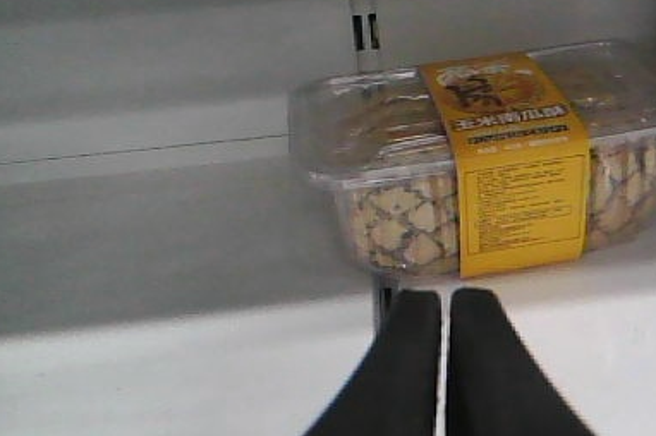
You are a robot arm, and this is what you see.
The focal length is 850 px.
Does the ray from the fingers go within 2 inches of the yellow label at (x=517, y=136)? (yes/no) No.
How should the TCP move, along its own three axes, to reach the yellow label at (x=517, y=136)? 1.6 inches to the right, 3.8 inches down and 13.1 inches forward.
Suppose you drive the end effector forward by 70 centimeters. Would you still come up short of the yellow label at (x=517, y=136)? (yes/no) No.
